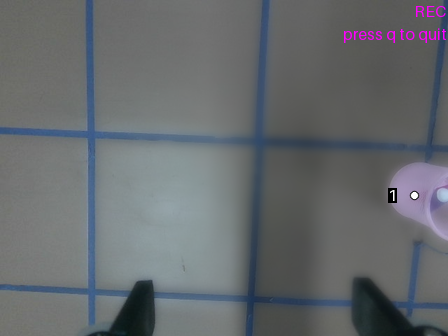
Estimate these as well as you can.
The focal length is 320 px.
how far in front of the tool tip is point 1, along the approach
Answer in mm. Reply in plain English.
The gripper's remaining advance to be level with point 1 is 247 millimeters.
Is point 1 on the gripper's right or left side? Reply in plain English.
The lateral correction needed for point 1 is to the right.
